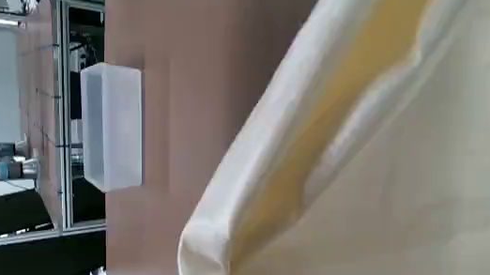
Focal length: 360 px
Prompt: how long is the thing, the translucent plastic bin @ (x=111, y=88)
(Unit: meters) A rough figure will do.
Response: 0.30 m

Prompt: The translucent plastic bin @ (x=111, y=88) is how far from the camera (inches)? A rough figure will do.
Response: 34 in

